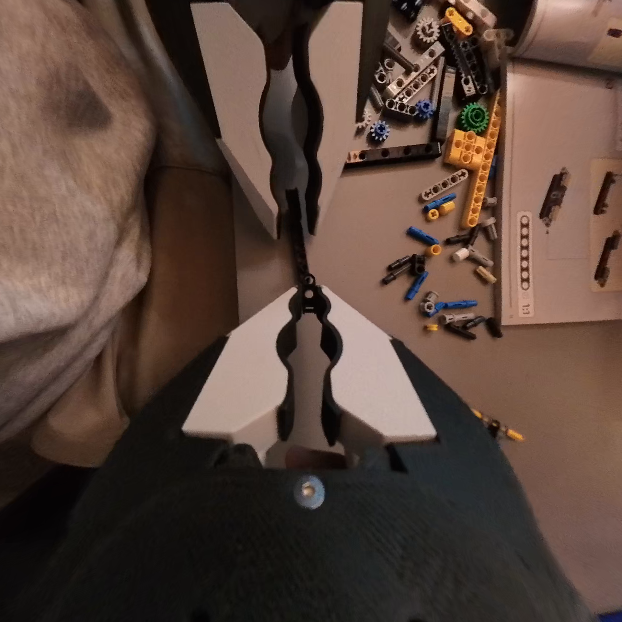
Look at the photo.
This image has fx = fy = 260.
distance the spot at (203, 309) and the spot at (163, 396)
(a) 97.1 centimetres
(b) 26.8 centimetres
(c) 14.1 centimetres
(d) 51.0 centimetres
c
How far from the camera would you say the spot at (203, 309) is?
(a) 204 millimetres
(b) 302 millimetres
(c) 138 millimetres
a
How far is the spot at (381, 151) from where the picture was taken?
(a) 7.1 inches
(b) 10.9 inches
a
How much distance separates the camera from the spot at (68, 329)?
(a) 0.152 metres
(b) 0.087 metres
a
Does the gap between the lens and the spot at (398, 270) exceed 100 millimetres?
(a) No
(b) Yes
b
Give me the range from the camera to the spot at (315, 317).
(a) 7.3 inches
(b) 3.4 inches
a
